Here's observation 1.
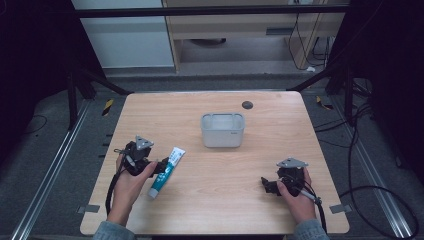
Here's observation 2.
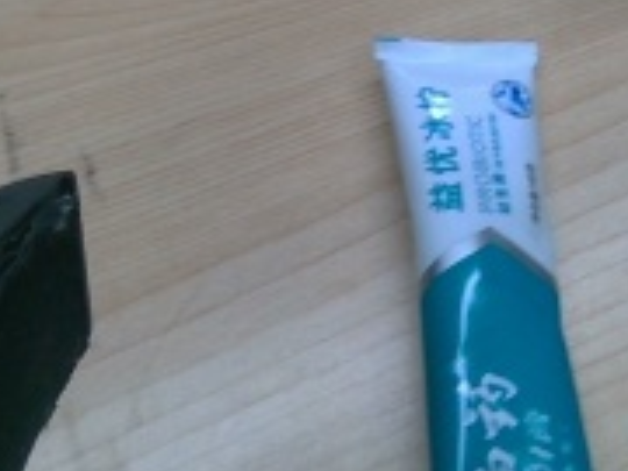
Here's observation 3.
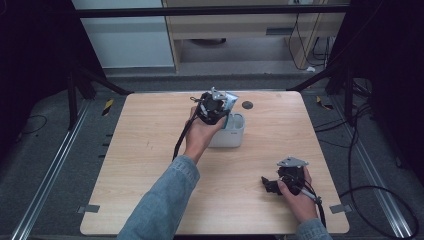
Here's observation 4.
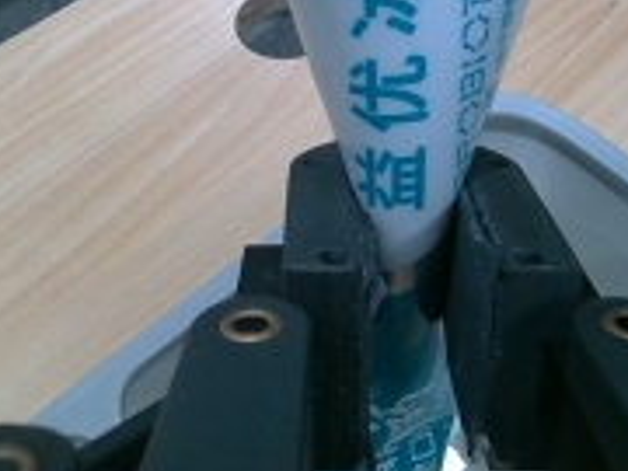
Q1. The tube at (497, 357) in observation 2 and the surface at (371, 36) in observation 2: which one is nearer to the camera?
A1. the tube at (497, 357) in observation 2

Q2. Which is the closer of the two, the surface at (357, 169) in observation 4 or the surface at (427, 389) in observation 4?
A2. the surface at (357, 169) in observation 4

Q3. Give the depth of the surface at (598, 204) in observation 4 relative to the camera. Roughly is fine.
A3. approx. 17 cm

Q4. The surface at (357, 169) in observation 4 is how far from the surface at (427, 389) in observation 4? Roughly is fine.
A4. approx. 4 cm

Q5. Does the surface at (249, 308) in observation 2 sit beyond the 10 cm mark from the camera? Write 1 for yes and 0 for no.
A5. 1

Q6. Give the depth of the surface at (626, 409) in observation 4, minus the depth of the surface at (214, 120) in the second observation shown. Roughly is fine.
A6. -16 cm

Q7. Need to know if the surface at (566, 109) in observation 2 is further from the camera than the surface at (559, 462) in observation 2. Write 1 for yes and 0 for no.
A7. 1

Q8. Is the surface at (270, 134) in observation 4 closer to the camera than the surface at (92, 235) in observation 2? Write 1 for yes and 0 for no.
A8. 0

